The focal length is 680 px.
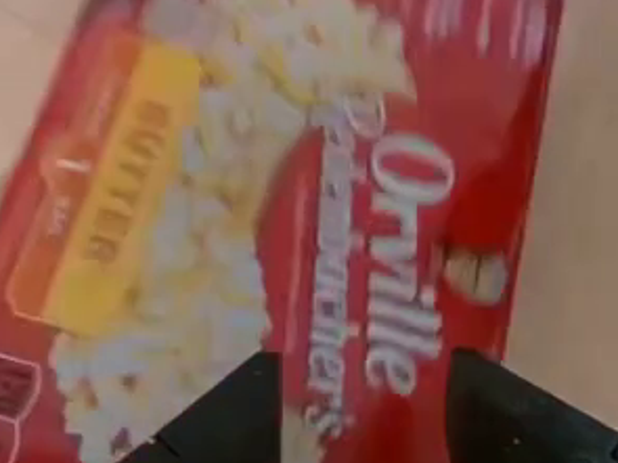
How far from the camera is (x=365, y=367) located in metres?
0.126

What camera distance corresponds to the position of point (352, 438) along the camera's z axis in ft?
0.401

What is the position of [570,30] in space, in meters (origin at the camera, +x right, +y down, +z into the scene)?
(0.068, -0.052, 0.179)

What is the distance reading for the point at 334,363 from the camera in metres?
0.125

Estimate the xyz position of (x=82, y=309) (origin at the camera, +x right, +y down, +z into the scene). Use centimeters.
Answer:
(-4.2, 1.4, 12.4)

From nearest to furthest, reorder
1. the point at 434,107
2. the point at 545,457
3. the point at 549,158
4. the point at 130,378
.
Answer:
the point at 545,457, the point at 130,378, the point at 434,107, the point at 549,158

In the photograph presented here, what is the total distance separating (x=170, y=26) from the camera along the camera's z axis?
0.142 meters

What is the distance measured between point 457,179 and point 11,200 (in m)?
0.089

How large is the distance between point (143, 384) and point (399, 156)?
0.218 ft

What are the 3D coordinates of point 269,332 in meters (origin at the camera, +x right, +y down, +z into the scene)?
(-0.007, 0.019, 0.126)

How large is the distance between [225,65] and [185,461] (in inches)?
3.63

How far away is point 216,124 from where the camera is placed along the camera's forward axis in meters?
0.136

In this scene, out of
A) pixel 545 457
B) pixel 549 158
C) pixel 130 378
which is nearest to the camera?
pixel 545 457

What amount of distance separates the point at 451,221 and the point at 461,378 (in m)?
0.046

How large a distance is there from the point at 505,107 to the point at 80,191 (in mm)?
89

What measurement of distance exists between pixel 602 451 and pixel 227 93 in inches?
3.84

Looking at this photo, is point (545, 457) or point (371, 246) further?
point (371, 246)

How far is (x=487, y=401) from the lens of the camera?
0.281ft

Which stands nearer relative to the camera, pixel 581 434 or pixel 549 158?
pixel 581 434

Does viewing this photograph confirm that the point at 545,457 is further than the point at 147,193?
No

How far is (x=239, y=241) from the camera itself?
0.427ft

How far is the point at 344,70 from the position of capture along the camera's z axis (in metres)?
0.143

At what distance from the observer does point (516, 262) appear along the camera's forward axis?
13.7 cm
